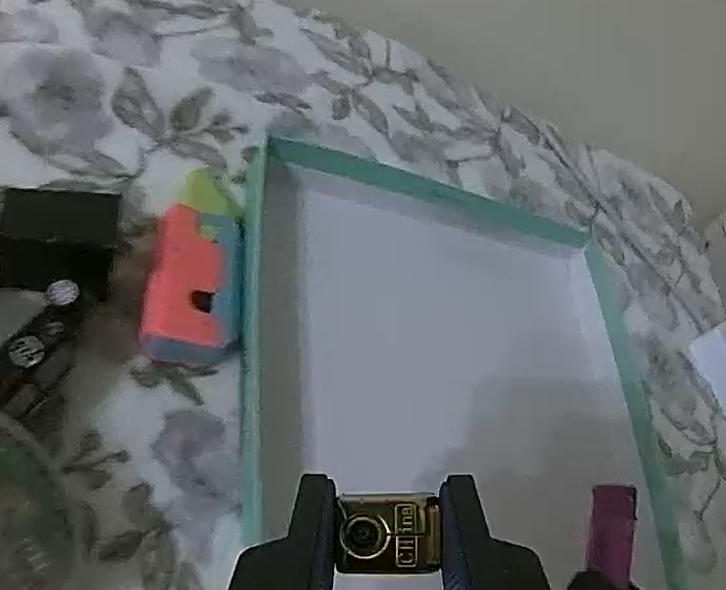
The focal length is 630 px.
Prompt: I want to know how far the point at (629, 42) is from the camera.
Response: I'd say 496 mm.

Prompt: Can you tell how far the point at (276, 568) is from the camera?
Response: Somewhere near 87 mm.

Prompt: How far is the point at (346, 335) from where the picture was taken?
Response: I'd estimate 306 mm.

